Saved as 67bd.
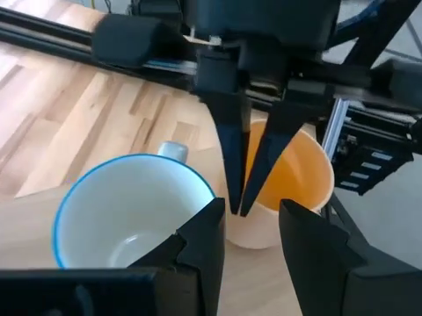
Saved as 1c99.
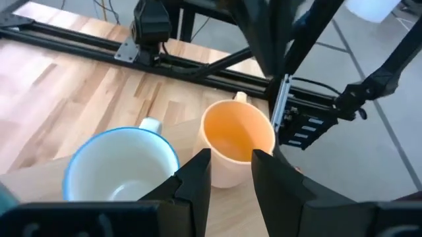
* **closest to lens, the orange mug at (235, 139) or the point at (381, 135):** the orange mug at (235, 139)
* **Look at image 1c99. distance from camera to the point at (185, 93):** 57.8 cm
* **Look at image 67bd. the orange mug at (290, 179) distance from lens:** 24.4 cm
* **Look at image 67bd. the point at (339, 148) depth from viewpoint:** 62.0 cm
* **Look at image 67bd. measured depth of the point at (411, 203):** 167.2 cm
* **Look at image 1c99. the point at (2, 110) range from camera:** 43.1 cm
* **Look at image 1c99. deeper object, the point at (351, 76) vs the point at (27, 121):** the point at (351, 76)
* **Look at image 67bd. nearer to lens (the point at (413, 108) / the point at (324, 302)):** the point at (324, 302)
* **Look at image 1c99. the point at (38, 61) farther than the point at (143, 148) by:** 33.2 cm
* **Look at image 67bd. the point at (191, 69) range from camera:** 17.4 cm
